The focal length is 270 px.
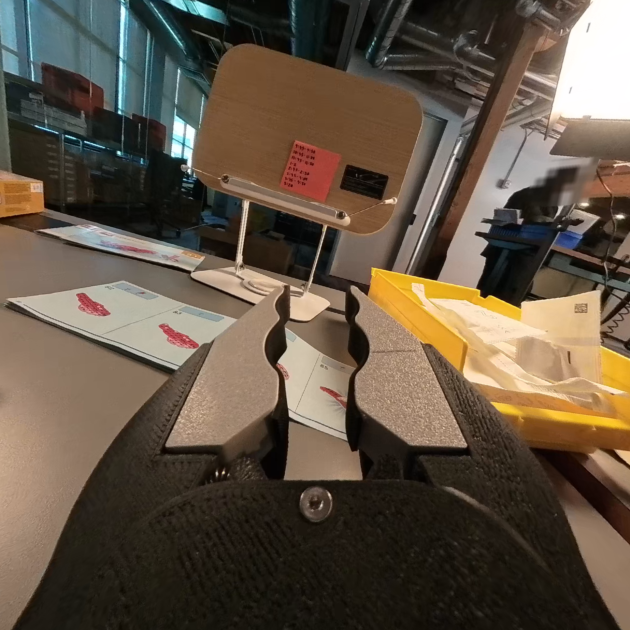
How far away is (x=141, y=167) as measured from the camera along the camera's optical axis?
3.904 m

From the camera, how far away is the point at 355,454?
8.36 inches

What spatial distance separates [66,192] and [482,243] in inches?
218.76

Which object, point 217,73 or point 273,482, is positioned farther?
point 217,73

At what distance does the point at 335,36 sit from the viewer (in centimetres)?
332.8

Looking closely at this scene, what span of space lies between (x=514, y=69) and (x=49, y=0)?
4.791 metres

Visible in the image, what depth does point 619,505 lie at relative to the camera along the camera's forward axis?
0.756 ft

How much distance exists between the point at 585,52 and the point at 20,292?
968 mm

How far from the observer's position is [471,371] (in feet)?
0.906

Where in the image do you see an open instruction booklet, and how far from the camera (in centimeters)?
(133, 322), 28.8 centimeters

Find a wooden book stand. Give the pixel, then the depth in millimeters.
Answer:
[303,138], 439 millimeters

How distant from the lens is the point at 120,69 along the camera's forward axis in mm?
4089

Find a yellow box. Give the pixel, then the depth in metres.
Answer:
[16,194], 0.486 metres

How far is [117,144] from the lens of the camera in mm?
3619

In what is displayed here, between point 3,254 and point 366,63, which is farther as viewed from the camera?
point 366,63

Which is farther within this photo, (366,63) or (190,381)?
(366,63)

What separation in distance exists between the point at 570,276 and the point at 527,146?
3.044 m

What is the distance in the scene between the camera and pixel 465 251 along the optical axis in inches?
174.52

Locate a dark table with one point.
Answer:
[62, 393]

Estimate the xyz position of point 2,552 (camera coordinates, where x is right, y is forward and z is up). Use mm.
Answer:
(-127, 114, -96)

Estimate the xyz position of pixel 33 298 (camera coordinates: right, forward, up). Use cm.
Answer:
(-27.8, 27.7, 1.7)
